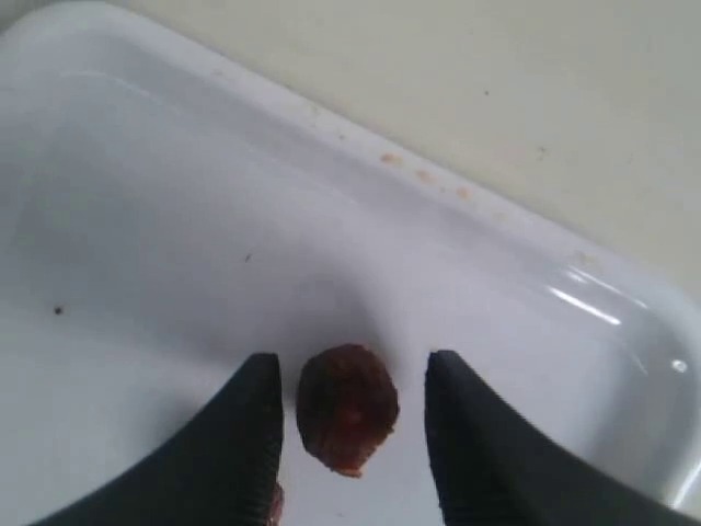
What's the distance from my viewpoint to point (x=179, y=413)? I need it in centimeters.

It's roughly 14 centimeters from the lens.

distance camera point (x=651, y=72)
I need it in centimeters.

It's roughly 13 centimeters from the lens.

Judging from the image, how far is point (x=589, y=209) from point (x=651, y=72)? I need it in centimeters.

They're about 4 centimeters apart.

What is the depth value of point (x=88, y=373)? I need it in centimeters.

15 centimeters, roughly.

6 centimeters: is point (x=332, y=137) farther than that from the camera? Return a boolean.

True

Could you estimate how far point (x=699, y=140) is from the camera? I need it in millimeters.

Looks like 131 millimeters.

